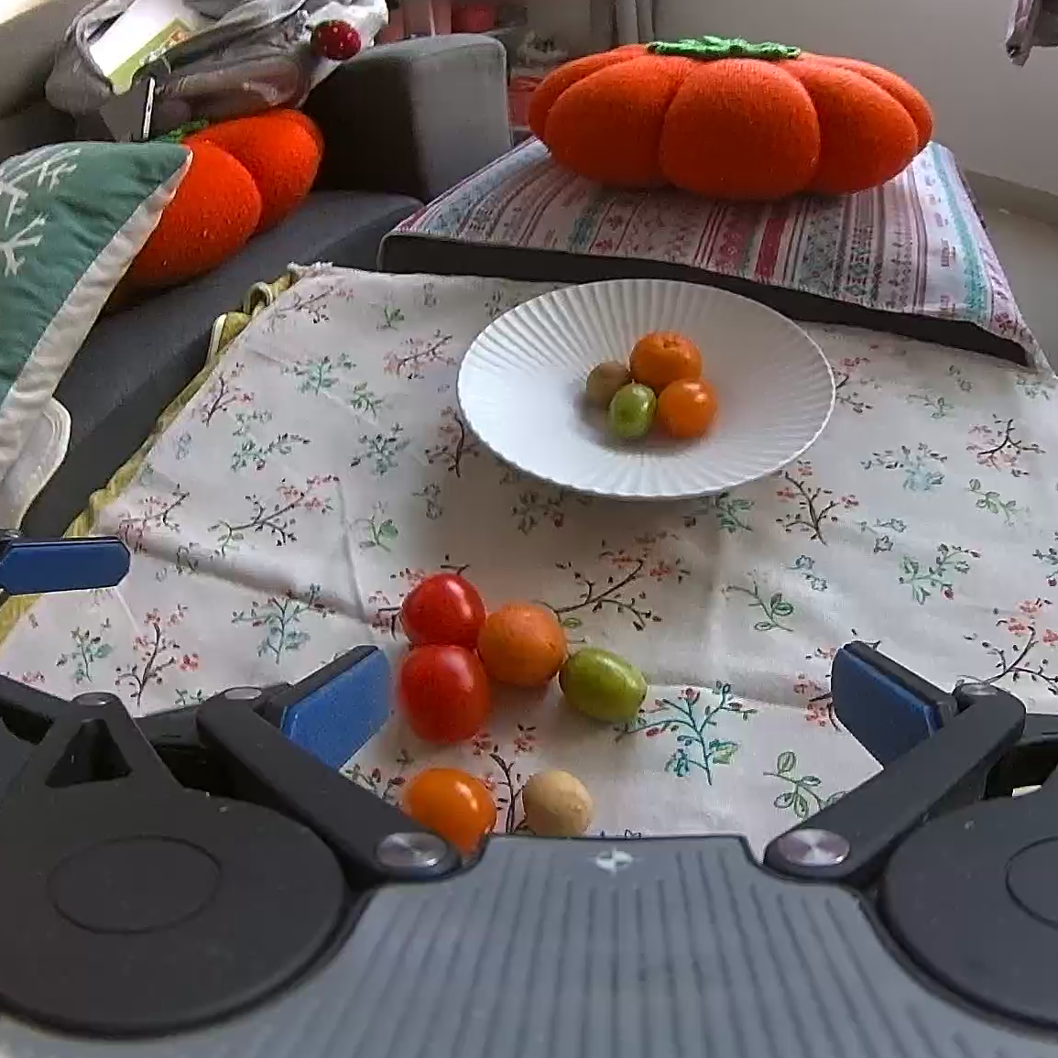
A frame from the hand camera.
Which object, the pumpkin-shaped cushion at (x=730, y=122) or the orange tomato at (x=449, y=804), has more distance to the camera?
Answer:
The pumpkin-shaped cushion
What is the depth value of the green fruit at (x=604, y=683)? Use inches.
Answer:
About 10.2 inches
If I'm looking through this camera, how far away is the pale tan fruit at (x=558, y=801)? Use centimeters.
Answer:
About 22.4 centimeters
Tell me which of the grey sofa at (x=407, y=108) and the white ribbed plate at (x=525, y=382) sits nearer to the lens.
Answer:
The white ribbed plate
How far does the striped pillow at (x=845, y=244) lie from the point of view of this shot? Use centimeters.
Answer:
About 47.3 centimeters
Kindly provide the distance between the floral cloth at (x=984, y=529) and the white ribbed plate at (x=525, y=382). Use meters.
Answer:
About 0.278 meters
